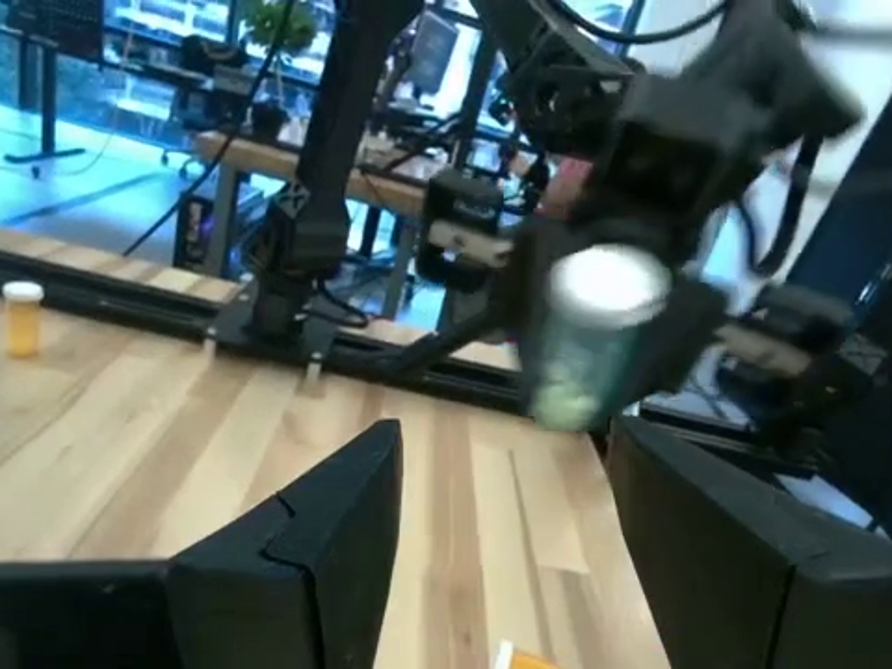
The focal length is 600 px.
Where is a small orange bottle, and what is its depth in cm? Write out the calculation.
Location: (21, 290)
Endpoints: (23, 281), (23, 357)
Span in the image = 357 - 281 = 76 px
Real span: about 6.6 cm
Depth = focal length * real span / span in the image = 600 * 6.6 / 76 = 52.1 cm
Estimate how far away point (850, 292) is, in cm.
285.5
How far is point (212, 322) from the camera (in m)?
0.623
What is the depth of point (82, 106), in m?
3.676
